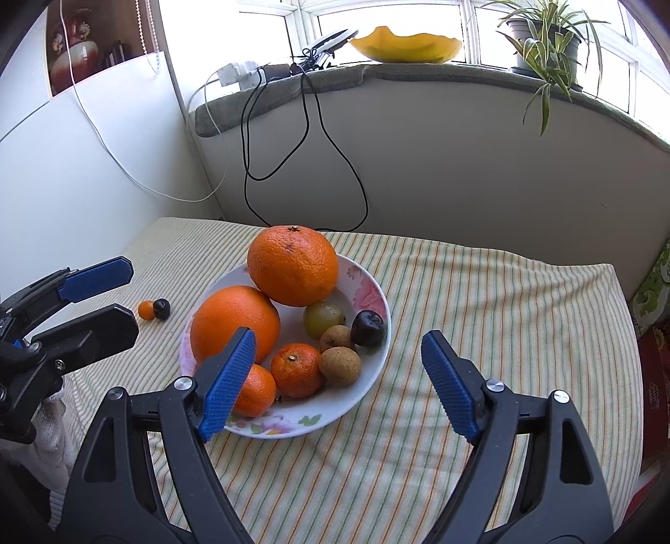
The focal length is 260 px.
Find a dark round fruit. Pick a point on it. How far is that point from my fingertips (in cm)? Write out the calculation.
Where the fingertips would meet: at (338, 335), depth ≈ 12.9 cm
Dark round fruit: at (368, 327), depth ≈ 16.4 cm
Ahead = object depth − fingertip depth = 16.4 − 12.9 = 3.5 cm
Right of the fingertips ≈ 2.0 cm
Down from the fingertips ≈ 0.5 cm
Straight-line distance = √(ahead² + right² + down²) = √(3.5² + 2.0² + 0.5²) = 4.1 cm
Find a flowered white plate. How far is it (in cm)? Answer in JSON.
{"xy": [356, 291], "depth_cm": 21.4}
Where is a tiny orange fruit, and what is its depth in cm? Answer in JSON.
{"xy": [294, 367], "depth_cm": 15.8}
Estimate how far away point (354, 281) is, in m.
0.22
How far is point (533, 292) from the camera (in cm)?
19.4
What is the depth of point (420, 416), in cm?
15.0
